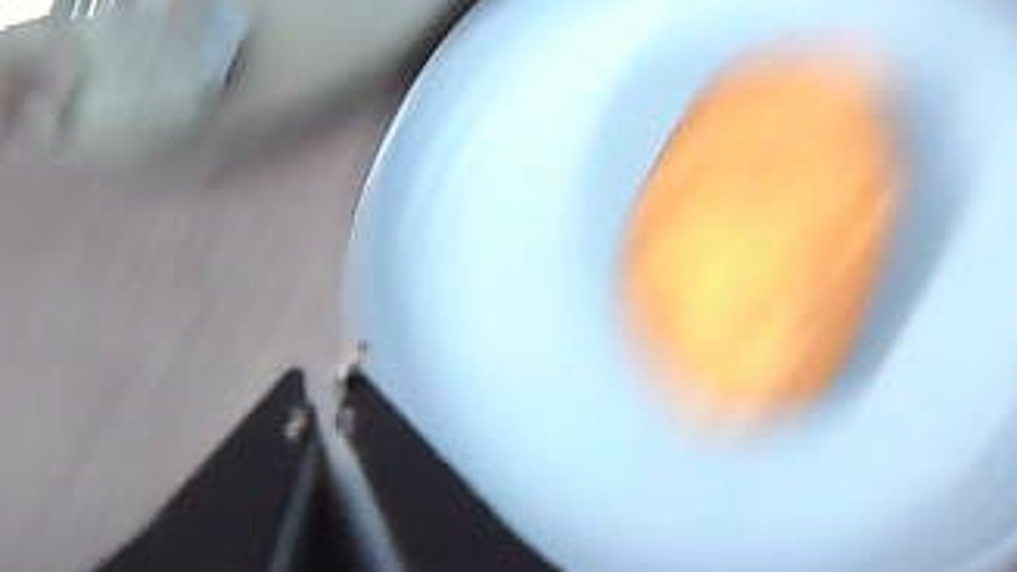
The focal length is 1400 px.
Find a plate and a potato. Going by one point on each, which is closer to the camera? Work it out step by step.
Plate: pixel (486, 175), depth: about 41.8 cm
Potato: pixel (766, 216), depth: about 33.1 cm
Comparison: 33.1 < 41.8
Closer to the camera: potato
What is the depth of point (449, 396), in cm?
38.9
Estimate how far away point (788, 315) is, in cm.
32.9
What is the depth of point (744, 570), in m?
0.348
